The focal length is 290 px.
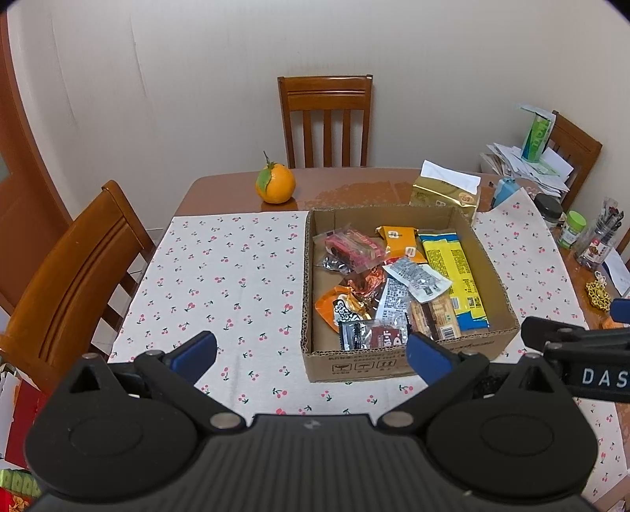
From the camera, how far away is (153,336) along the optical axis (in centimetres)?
37.7

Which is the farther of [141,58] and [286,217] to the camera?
[141,58]

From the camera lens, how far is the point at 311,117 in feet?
3.73

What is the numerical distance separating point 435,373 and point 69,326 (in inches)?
19.95

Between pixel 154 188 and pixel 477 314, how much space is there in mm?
1612

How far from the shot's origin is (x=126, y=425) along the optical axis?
0.05m

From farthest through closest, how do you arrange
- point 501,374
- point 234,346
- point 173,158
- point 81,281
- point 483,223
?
point 173,158 → point 483,223 → point 81,281 → point 234,346 → point 501,374

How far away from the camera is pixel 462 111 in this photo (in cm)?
109.6

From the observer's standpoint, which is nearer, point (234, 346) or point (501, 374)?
point (501, 374)

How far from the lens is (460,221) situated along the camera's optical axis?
0.43 m

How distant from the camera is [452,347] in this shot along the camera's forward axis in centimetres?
27.7

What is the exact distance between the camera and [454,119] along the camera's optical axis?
1.13 metres

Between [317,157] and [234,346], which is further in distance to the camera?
[317,157]

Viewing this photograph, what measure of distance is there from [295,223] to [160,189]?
125.0 cm

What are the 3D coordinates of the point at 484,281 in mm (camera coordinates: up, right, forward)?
(-24, 242, 360)

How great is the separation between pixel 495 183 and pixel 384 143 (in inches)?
28.60

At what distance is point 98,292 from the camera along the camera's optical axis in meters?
0.43

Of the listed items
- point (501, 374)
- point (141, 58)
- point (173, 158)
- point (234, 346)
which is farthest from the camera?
point (173, 158)

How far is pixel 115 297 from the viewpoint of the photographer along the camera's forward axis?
0.49m

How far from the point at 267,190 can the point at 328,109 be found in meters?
0.75

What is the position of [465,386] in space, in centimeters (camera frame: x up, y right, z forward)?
(-3.5, 4.5, 7.1)

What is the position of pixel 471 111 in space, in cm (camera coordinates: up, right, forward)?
(71.7, 74.6, 109.0)

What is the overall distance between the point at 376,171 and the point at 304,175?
0.567 feet
